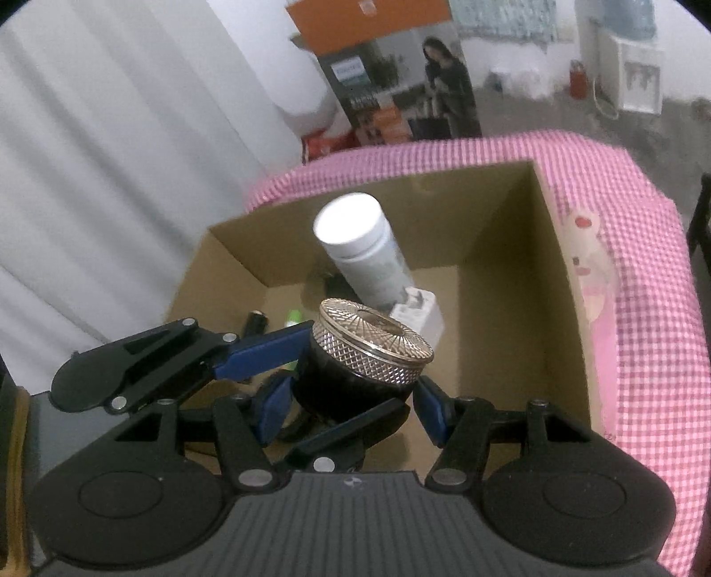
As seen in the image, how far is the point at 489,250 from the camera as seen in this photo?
24.7cm

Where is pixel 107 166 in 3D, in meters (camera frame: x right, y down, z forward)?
(-0.810, -0.446, 0.793)

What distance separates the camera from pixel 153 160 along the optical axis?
0.935 meters

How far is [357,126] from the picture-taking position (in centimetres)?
98.0

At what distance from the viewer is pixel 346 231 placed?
216 mm

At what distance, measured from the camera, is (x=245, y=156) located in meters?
1.269

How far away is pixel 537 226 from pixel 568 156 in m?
0.187

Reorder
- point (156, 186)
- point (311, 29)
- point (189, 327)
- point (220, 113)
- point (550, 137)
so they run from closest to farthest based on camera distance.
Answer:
point (189, 327) → point (550, 137) → point (311, 29) → point (156, 186) → point (220, 113)

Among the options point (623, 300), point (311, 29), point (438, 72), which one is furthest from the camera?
point (438, 72)

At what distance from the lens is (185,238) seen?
1127 millimetres

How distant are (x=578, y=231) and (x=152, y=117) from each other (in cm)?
126.0

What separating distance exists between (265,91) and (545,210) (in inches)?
48.87

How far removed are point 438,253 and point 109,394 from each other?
246 millimetres

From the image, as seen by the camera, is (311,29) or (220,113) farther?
(220,113)

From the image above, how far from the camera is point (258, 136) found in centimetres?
123.6

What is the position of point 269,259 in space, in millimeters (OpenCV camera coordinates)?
(-84, -42, 320)

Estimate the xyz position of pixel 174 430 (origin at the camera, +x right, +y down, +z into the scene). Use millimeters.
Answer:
(-43, 31, 67)

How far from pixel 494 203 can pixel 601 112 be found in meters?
1.326

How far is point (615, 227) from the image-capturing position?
229mm

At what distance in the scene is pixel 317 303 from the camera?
328 mm

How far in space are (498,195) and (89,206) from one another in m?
1.124

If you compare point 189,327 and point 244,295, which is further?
point 244,295
